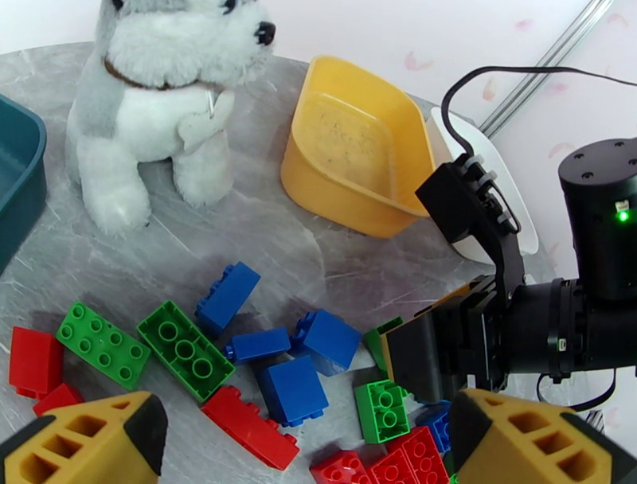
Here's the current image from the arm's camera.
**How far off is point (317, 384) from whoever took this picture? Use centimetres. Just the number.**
20.9

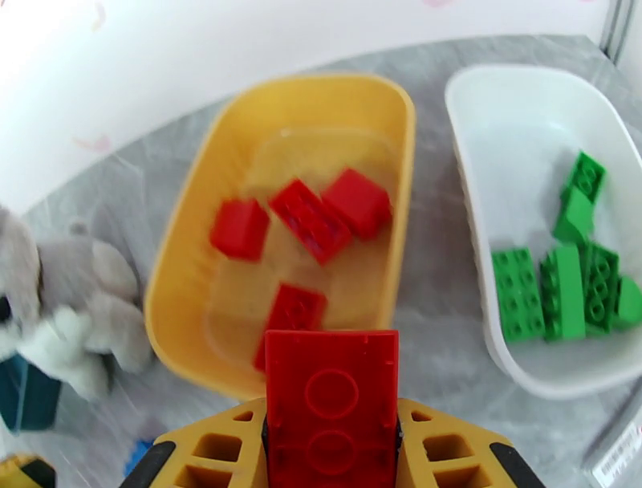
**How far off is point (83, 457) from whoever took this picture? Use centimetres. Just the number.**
23.3

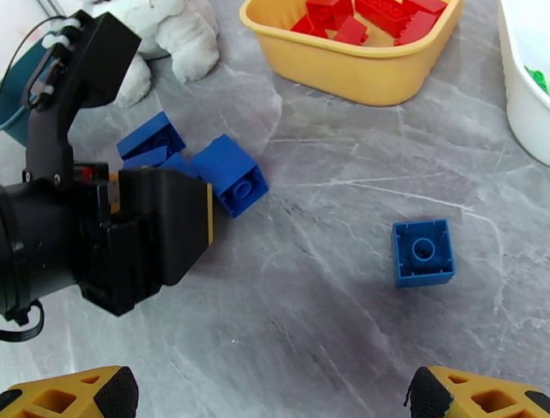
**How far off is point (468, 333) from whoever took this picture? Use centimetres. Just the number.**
16.0

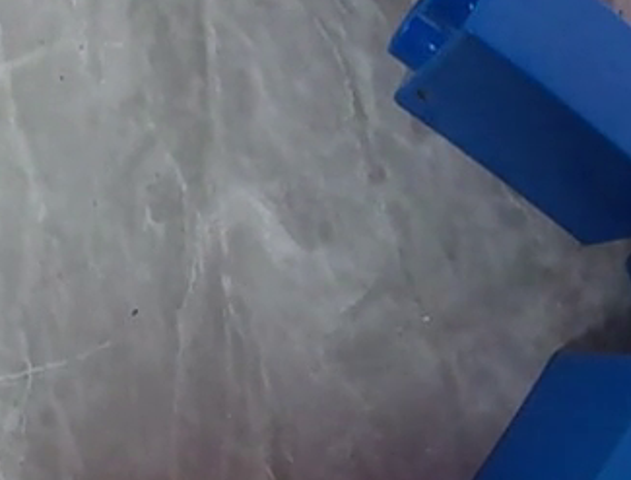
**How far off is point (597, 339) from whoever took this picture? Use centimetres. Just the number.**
12.1

